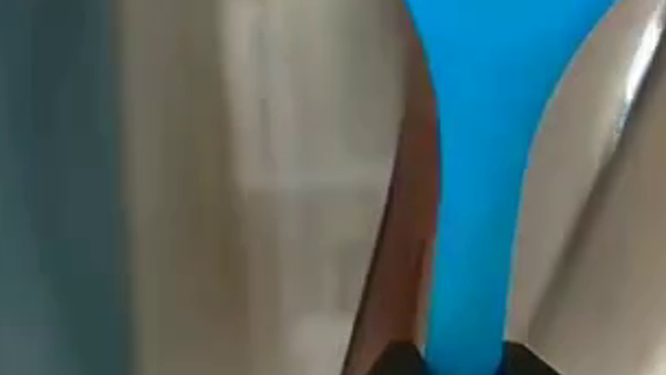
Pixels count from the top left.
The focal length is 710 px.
### Check which of the spot at (x=66, y=82) and the spot at (x=445, y=365) is farther from the camera.
A. the spot at (x=66, y=82) B. the spot at (x=445, y=365)
A. the spot at (x=66, y=82)

### Check which of the spot at (x=373, y=323) and the spot at (x=546, y=60) is farther from the camera.
A. the spot at (x=546, y=60) B. the spot at (x=373, y=323)
B. the spot at (x=373, y=323)

### What is the true 3D distance from the spot at (x=373, y=323) to the spot at (x=292, y=185)?
A. 3.7 centimeters B. 1.8 centimeters C. 7.6 centimeters
A. 3.7 centimeters

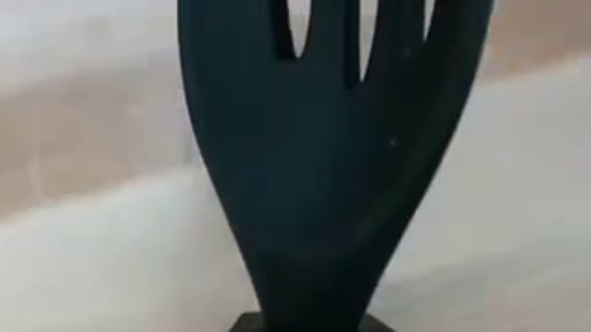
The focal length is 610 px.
### Check which of the spot at (x=120, y=249) and the spot at (x=327, y=176) is farther from the camera.
A. the spot at (x=120, y=249) B. the spot at (x=327, y=176)
A. the spot at (x=120, y=249)

### What is the true 3D distance from the spot at (x=155, y=269) to the spot at (x=463, y=125)?
A. 4.4 centimeters B. 1.1 centimeters C. 2.2 centimeters D. 8.9 centimeters
D. 8.9 centimeters

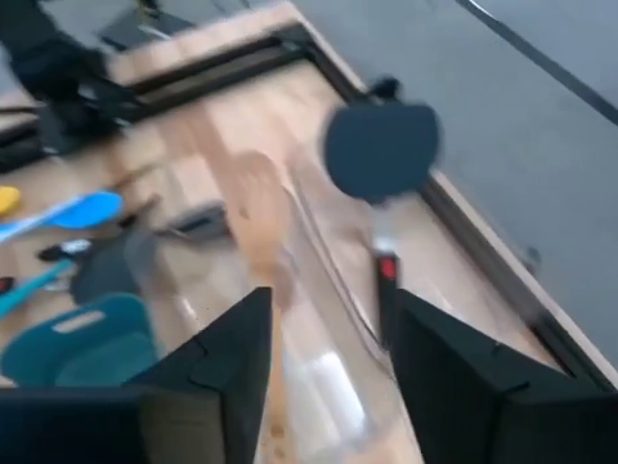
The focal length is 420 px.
### Check which of the spot at (x=514, y=213) and the spot at (x=318, y=57) is farther from the camera.
A. the spot at (x=514, y=213) B. the spot at (x=318, y=57)
A. the spot at (x=514, y=213)

### What is the true 3D distance from the spot at (x=354, y=352) to the spot at (x=341, y=347)?
1.4 centimeters

